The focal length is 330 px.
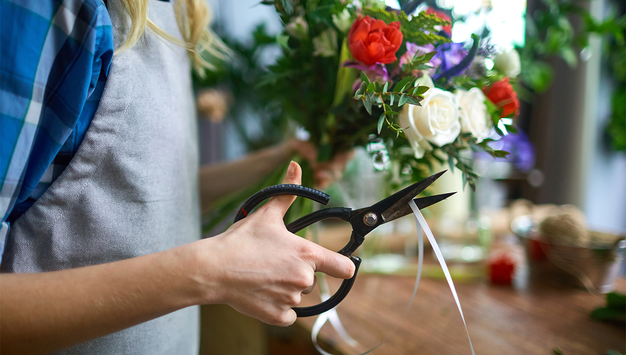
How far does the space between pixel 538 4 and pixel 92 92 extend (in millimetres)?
1816

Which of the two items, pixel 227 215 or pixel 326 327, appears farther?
pixel 227 215

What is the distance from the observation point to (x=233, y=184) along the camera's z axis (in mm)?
733

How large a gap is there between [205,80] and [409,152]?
1054 millimetres

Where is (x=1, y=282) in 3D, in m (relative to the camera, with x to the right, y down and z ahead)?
(-0.27, 0.09, 0.28)

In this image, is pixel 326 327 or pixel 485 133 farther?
pixel 326 327

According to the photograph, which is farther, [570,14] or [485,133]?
[570,14]

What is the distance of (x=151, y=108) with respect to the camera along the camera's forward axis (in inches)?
15.7

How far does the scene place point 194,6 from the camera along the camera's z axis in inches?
20.1

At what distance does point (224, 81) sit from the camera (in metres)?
1.49

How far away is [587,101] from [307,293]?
1.30 meters

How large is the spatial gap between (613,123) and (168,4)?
4.73 feet

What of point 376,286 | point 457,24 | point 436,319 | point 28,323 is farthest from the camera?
point 376,286

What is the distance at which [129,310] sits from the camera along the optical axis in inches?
11.3

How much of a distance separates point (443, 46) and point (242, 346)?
0.66 m

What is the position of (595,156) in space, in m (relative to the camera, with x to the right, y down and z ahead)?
(1.03, -0.08, 1.21)

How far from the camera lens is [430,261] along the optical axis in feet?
2.88

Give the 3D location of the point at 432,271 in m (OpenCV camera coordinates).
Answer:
(0.29, 0.23, 0.80)

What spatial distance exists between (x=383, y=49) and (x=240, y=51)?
3.83 ft

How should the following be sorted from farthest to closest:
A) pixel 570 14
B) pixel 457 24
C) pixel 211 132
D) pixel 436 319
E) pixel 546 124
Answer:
pixel 211 132, pixel 546 124, pixel 570 14, pixel 436 319, pixel 457 24

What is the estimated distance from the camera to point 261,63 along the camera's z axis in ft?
4.92

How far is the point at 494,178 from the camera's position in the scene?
102cm

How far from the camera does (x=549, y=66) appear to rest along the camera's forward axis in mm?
1238
